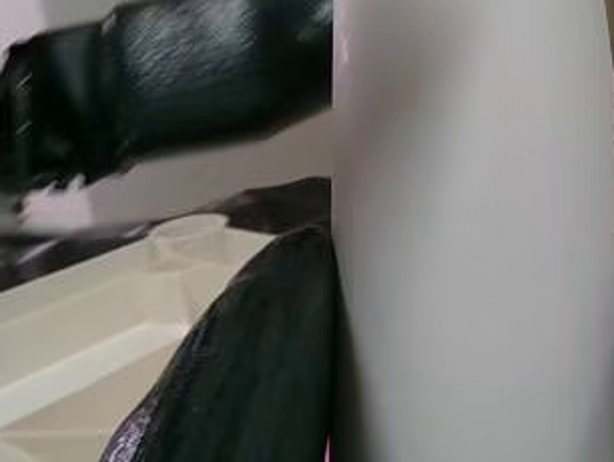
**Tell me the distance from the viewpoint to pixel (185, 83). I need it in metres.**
0.103

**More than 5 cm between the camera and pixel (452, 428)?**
Yep.

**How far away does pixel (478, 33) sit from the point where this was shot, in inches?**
3.2

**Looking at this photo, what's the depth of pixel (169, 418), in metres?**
0.067

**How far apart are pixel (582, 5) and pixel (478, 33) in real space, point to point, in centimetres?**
1.4

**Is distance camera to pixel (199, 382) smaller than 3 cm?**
Nope.

